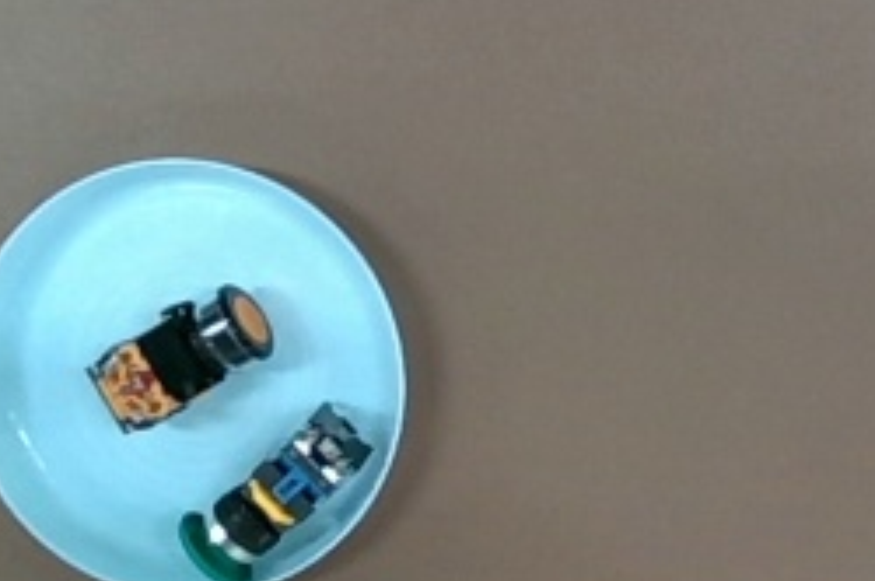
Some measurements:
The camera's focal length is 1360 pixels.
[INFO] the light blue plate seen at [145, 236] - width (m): 0.183
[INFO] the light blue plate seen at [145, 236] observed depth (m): 0.566
